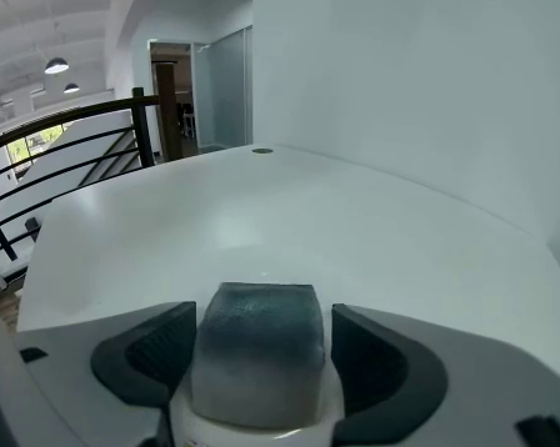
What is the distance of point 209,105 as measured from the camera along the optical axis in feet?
13.445

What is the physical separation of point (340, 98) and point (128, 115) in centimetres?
240.6

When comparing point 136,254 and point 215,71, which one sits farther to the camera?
point 215,71

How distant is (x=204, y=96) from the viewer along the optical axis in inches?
153.79

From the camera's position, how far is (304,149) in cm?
53.8

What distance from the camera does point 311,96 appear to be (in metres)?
0.449

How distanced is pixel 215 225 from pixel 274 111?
50.4 centimetres

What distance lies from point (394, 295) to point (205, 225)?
19.7cm

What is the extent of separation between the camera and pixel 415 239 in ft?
0.684

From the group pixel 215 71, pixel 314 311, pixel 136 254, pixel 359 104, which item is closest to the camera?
pixel 314 311

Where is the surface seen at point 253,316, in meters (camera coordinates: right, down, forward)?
(-0.013, 0.048, 0.091)

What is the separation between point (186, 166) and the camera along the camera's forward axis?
1.252 ft

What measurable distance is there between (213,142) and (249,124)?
1.605 metres

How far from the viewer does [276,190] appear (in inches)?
11.54

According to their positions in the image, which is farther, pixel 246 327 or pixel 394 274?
pixel 394 274

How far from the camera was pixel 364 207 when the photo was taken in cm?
26.3

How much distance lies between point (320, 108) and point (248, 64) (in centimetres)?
381.7

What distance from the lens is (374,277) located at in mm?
157

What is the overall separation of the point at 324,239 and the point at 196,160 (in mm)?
383

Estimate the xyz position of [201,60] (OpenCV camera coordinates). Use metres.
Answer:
(-1.790, -3.927, 3.363)

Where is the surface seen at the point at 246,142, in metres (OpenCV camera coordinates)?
(-0.723, -1.810, 3.947)

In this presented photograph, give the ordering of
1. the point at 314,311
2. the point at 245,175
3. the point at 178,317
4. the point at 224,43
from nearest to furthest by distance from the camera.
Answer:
the point at 178,317 → the point at 314,311 → the point at 245,175 → the point at 224,43

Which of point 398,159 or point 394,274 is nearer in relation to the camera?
point 394,274
